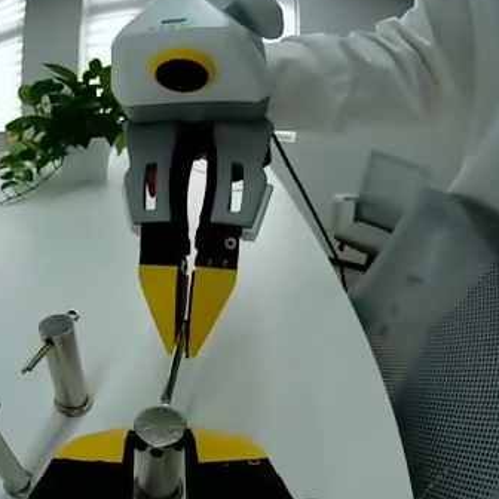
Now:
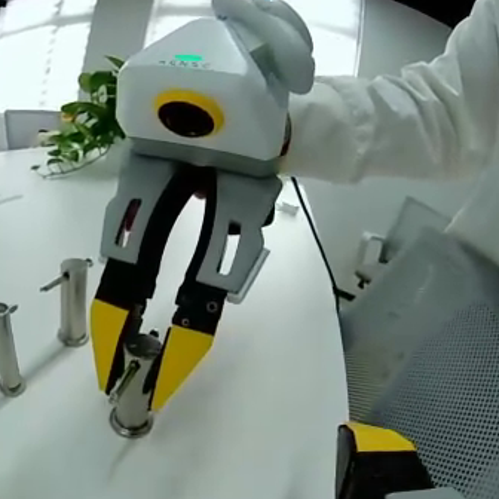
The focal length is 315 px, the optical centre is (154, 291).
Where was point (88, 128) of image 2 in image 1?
[37, 143]
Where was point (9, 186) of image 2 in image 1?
out of view
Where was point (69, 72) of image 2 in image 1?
[7, 90]
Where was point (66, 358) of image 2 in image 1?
[72, 431]
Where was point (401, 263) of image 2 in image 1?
[408, 229]
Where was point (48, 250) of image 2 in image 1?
[20, 291]
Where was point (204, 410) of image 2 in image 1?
hidden
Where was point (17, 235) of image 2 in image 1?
out of view
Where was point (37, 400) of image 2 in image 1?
hidden
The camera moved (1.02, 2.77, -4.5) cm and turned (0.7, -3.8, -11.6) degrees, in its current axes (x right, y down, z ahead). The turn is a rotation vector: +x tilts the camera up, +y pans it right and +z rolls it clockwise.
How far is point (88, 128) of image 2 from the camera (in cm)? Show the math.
Same point in image 1: (37, 143)
Lens distortion: too large to triangulate
Depth by eye ~ 78.7 cm
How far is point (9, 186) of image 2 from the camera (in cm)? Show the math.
Same point in image 1: out of view, so can't triangulate
Depth by eye ~ 60.6 cm
